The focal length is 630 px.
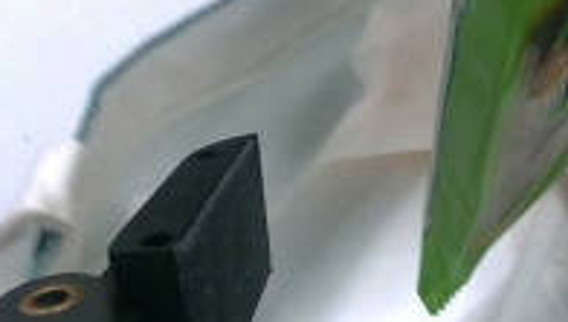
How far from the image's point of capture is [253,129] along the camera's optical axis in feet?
0.781

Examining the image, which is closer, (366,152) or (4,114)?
(366,152)

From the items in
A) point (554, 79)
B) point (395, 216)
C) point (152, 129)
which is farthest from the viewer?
point (395, 216)

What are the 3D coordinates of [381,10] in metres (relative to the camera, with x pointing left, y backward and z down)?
(-0.041, -0.263, -0.063)

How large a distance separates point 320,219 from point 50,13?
228 mm

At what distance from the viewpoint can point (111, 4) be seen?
0.440 meters

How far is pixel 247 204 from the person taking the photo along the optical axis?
103 millimetres

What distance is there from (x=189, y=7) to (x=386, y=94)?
18.2 centimetres

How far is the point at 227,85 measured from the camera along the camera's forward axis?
212mm

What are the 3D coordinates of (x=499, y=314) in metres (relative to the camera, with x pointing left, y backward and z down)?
(-0.101, -0.279, 0.072)

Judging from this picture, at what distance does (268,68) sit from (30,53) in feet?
0.759

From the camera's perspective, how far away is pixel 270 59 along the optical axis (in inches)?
8.74

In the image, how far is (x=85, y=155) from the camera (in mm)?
161

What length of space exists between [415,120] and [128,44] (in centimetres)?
19.1

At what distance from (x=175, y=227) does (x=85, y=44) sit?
35.3 centimetres

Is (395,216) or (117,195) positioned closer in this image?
(117,195)

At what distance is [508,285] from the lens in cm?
29.6

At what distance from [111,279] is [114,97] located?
10.2cm

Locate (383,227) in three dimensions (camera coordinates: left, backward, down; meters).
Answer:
(-0.052, -0.322, 0.035)

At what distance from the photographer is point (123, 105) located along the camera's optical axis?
0.592ft

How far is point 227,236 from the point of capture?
0.094 m

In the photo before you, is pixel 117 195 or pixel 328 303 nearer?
pixel 117 195

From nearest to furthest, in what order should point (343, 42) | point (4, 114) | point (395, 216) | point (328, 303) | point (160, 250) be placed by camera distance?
point (160, 250)
point (343, 42)
point (328, 303)
point (395, 216)
point (4, 114)
